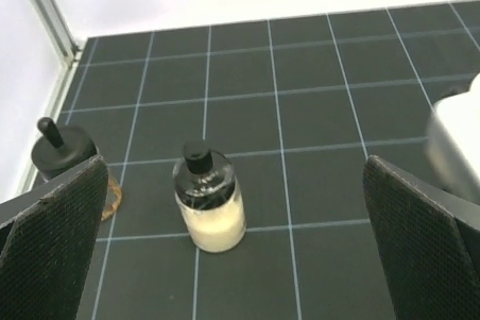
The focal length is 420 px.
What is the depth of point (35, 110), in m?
0.657
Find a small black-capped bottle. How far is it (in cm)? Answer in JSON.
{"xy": [206, 183], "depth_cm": 38.0}
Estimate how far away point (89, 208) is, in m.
0.132
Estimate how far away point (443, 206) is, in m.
0.099
